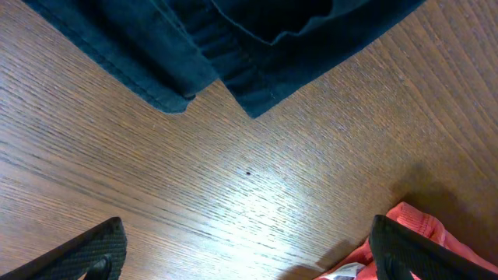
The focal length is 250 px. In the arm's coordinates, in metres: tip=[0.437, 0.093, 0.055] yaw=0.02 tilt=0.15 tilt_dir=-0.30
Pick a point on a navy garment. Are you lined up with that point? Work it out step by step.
Navy garment: at (170, 45)
Spot straight below the gripper: (232, 145)
Error right in the picture ≈ -0.024 m
Error up in the picture ≈ 0.061 m
Picture right, in the arm's axes = (cos(yaw), sin(yaw)) = (cos(0.02), sin(0.02)) = (1.000, 0.020)
Picture up, in the arm's axes = (-sin(yaw), cos(yaw)) = (-0.020, 1.000)
Move = error right × picture right + error up × picture up = -0.024 × (1.000, 0.020) + 0.061 × (-0.020, 1.000) = (-0.025, 0.061) m
New position = tip + move = (0.437, 0.093) + (-0.025, 0.061) = (0.412, 0.154) m
Length of the move = √((-0.025)² + 0.061²) = 0.066 m
Lined up (within 0.02 m)? 0.066 ≥ 0.02, so no
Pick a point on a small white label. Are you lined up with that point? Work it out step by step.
Small white label: at (350, 268)
Spot straight below the gripper: (232, 145)
Error right in the picture ≈ 0.099 m
Error up in the picture ≈ -0.129 m
Picture right, in the arm's axes = (cos(yaw), sin(yaw)) = (cos(0.02), sin(0.02)) = (1.000, 0.020)
Picture up, in the arm's axes = (-sin(yaw), cos(yaw)) = (-0.020, 1.000)
Move = error right × picture right + error up × picture up = 0.099 × (1.000, 0.020) + (-0.129) × (-0.020, 1.000) = (0.102, -0.127) m
New position = tip + move = (0.437, 0.093) + (0.102, -0.127) = (0.539, -0.034) m
Length of the move = √(0.102² + (-0.127)²) = 0.163 m
Lined up (within 0.02 m)? 0.163 ≥ 0.02, so no
